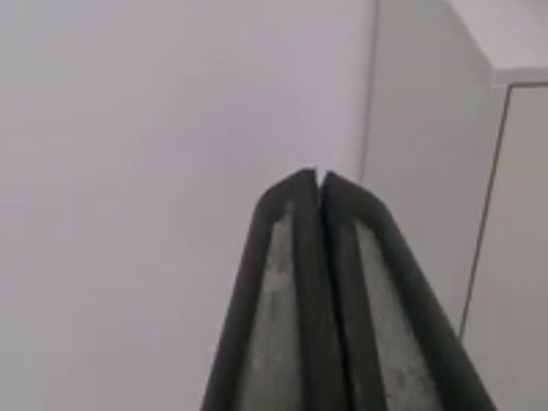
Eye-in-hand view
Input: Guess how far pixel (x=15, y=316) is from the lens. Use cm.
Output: 85.3
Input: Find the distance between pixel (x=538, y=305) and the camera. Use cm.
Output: 55.1
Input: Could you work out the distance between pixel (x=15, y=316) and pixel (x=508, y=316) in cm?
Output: 49.6
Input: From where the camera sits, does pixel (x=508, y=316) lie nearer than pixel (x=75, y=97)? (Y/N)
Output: Y.
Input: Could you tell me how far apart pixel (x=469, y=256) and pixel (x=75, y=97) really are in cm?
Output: 37.0
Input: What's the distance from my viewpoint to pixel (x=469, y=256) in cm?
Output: 52.2
